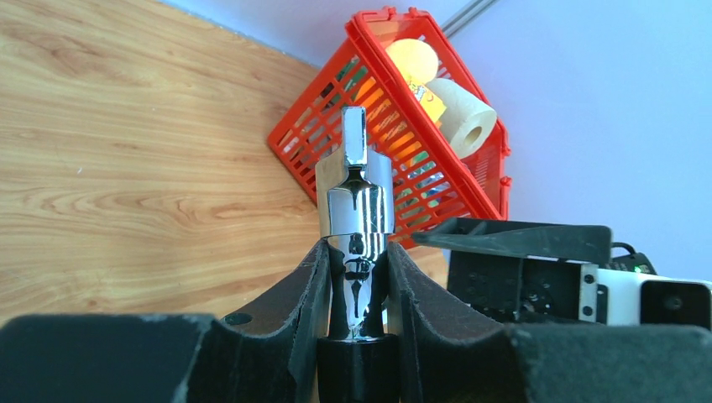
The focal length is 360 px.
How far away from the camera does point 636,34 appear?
0.69 metres

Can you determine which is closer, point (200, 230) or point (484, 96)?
point (200, 230)

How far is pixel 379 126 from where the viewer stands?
1.517 feet

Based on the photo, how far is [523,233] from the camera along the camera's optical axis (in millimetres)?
215

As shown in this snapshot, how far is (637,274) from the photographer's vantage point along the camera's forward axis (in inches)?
8.94

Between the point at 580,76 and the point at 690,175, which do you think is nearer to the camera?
the point at 690,175

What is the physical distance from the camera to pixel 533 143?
2.601ft

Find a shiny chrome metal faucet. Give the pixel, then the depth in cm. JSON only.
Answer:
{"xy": [357, 201], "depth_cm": 12.3}

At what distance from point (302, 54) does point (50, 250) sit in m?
0.60

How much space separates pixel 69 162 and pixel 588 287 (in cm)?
44.3

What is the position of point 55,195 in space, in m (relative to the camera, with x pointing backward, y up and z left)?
(-0.317, 0.009, 0.271)

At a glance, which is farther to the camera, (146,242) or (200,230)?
(200,230)

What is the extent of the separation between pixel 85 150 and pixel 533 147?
78.7 cm

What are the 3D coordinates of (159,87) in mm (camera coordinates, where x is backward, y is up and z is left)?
(-456, 149, 257)

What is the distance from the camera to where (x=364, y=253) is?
12.2cm

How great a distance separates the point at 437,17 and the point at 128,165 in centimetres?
75.4

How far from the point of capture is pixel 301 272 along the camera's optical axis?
10.8cm

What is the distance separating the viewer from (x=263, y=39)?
685 millimetres
